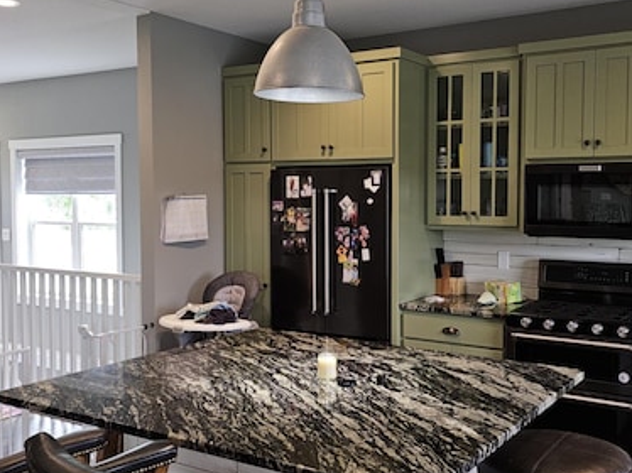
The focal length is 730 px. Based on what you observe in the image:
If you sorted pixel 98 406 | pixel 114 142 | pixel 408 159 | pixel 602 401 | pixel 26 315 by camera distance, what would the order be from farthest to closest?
1. pixel 114 142
2. pixel 26 315
3. pixel 408 159
4. pixel 602 401
5. pixel 98 406

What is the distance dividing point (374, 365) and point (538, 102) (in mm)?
2075

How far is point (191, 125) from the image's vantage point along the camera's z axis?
456 centimetres

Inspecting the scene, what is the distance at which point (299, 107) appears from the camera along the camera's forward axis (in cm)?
447

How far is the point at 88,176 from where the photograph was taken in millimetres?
6673

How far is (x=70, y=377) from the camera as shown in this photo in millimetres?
2436

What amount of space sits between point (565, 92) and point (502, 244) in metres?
1.03

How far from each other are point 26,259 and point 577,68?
218 inches

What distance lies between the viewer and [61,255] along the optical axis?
7.00 m

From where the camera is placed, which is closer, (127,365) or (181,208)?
(127,365)

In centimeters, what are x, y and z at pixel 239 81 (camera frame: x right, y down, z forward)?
(-49, -99, 468)

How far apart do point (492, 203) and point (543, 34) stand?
104 centimetres

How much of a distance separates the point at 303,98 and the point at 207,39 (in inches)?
85.9

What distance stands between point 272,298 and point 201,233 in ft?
1.94

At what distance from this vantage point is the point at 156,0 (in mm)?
4058

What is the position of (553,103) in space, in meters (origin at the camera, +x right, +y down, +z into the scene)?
(1.28, -0.72, 3.85)

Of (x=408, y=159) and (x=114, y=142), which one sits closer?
(x=408, y=159)

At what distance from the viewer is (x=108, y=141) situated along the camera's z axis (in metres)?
6.45

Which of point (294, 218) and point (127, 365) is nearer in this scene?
point (127, 365)

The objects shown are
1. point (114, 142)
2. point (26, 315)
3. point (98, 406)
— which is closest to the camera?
point (98, 406)

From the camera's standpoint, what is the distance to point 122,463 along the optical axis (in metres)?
1.80

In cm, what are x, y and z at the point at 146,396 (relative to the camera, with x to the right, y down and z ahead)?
(-50, 47, 220)

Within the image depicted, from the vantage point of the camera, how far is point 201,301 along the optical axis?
4600 millimetres
